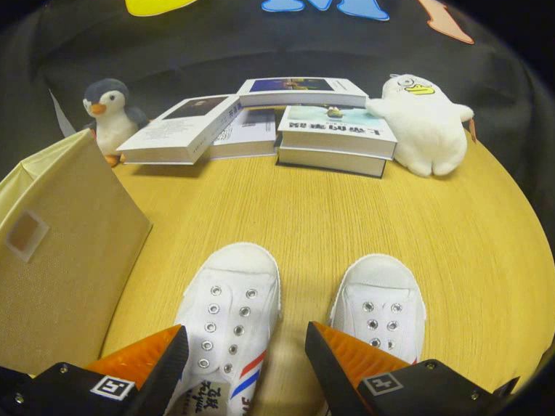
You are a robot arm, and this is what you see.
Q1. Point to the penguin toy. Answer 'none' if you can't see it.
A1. <110, 115>

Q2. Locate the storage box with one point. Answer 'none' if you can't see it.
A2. <49, 271>

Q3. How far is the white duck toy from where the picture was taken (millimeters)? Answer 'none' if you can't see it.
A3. 293 millimeters.

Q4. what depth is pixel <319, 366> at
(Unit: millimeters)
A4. 106 millimeters.

